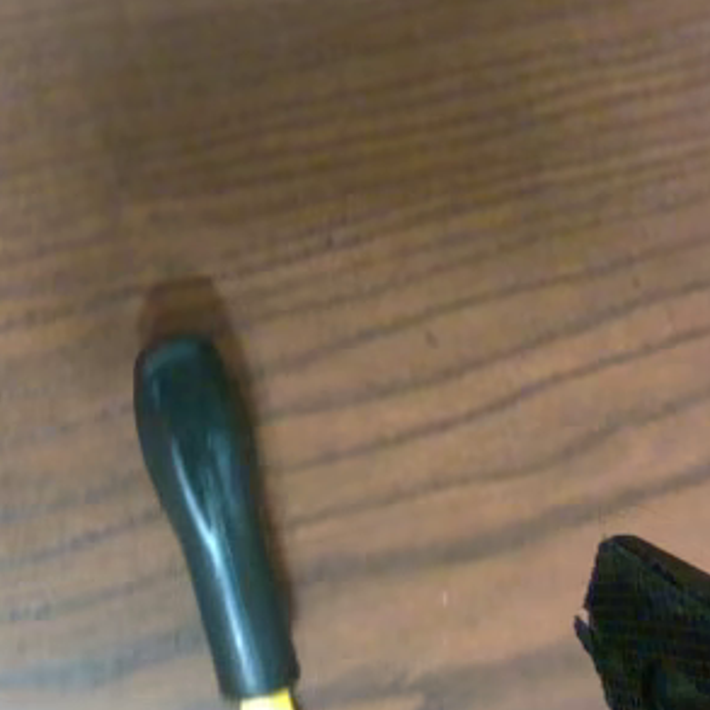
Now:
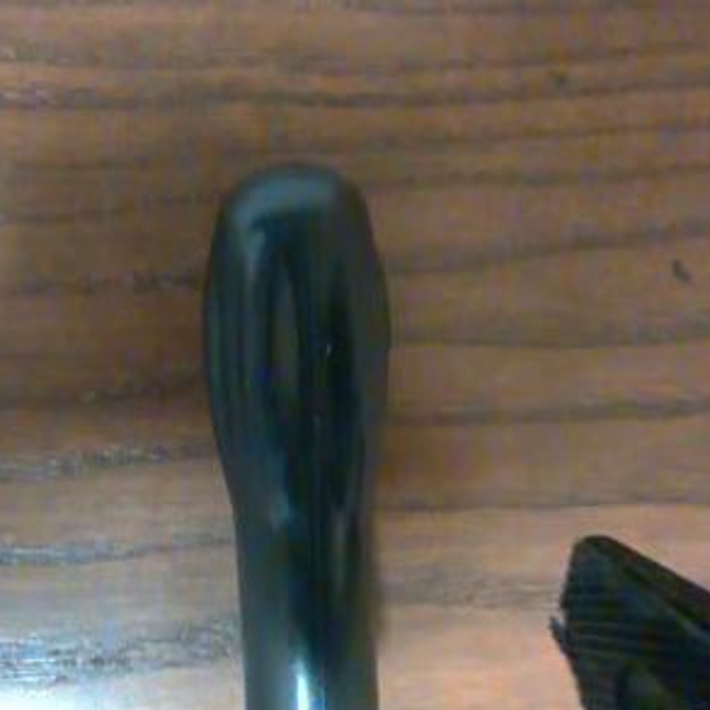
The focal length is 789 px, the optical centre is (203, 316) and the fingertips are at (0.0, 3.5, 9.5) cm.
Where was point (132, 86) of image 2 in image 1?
[68, 302]
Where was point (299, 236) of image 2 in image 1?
[180, 376]
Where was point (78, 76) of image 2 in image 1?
[34, 303]
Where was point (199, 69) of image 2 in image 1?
[107, 282]
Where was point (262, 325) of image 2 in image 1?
[171, 433]
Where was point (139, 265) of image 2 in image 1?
[93, 408]
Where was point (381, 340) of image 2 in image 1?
[243, 429]
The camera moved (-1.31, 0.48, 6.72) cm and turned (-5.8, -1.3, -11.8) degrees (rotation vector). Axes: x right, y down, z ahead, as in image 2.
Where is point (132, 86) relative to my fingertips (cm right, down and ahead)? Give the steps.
In image 1: (68, 302)
Lens distortion: small
Corrected for the turn = (68, 302) rotated by (5.8, 1.3, 11.8) degrees = (99, 197)
Disparity in y = 197 - 86 = 111 px
Pixels from centre = 197 - 316 = -119 px
Depth = (focal length * move down - pixels from centre * move ahead) / disparity = (789 * 0.48 - (-119) * 6.72) / 111 = (378.72 - (-799.68)) / 111 = 1178.4 / 111 = 10.6 cm
Right of the camera = (x - centre x) * depth / focal length = (132 - 203) * 10.6 / 789 = -1.0 cm
Down from the camera = (y - centre y) * depth / focal length = (86 - 316) * 10.6 / 789 = -3.1 cm
From the fingertips = (right, down, depth) - fingertips = (-1.0, -3.1, 10.6) - (0.0, 3.5, 9.5) = (-1.0, -6.6, 1.1) cm
Would closing now pinch that exact spot? no
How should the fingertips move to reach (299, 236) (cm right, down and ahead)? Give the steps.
In image 1: (180, 376)
Lens distortion: small
Corrected for the turn = (180, 376) rotated by (5.8, 1.3, 11.8) degrees = (194, 292)
Disparity in x = 194 - 299 = -105 px
Pixels from centre = 194 - 203 = -9 px
Depth = (focal length * move right - pixels from centre * move ahead) / disparity = (789 * (-1.31) - (-9) * 6.72) / (-105) = (-1033.59 - (-60.48)) / (-105) = -973.11 / (-105) = 9.3 cm
Right of the camera = (x - centre x) * depth / focal length = (299 - 203) * 9.3 / 789 = 1.1 cm
Down from the camera = (y - centre y) * depth / focal length = (236 - 316) * 9.3 / 789 = -0.9 cm
From the fingertips = (right, down, depth) - fingertips = (1.1, -0.9, 9.3) - (0.0, 3.5, 9.5) = (1.1, -4.4, -0.2) cm
Would closing now pinch that exact spot? no
